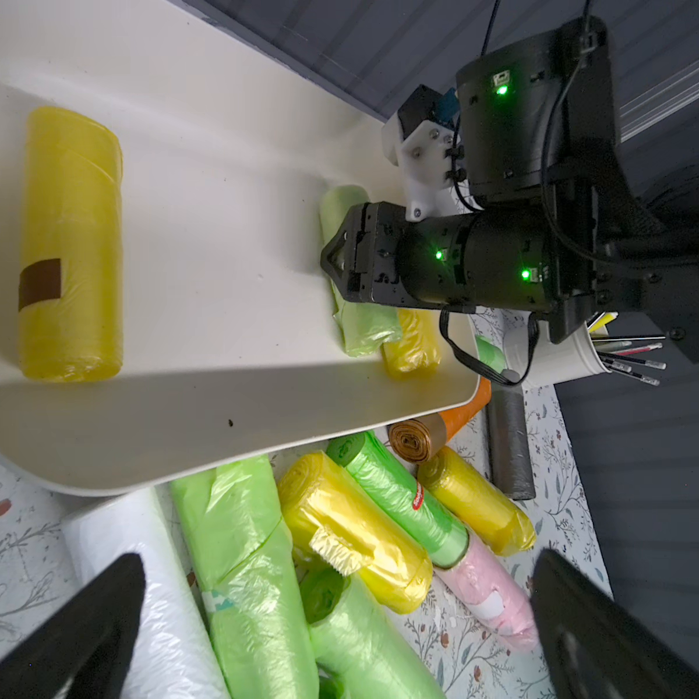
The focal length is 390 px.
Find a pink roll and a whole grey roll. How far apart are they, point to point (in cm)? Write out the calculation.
Pink roll: at (477, 578), depth ≈ 33.3 cm
Whole grey roll: at (508, 445), depth ≈ 46.2 cm
Gap in the image plane ≈ 11.3 cm
Depth gap = 46.2 - 33.3 = 12.9 cm
Distance = √(gap in the image plane² + depth gap²) = √(11.3² + 12.9²) = 17.1 cm
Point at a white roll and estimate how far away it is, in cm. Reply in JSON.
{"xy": [174, 668], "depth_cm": 17.6}
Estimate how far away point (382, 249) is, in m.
0.267
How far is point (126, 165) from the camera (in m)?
0.264
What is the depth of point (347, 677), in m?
0.236
